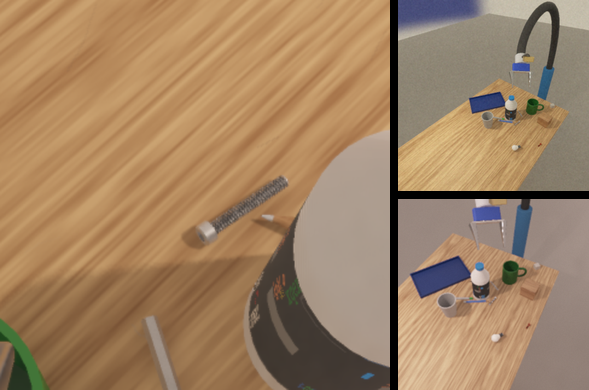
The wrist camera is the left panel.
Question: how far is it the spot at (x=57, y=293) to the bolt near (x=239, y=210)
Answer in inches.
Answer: 3in

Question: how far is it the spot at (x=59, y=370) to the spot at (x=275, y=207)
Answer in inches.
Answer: 4in

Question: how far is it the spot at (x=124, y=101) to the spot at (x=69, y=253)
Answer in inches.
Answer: 3in

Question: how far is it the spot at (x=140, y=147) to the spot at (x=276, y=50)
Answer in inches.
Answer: 3in

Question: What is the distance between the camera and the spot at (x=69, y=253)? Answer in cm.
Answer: 34cm

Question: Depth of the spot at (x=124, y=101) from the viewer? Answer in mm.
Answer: 366mm

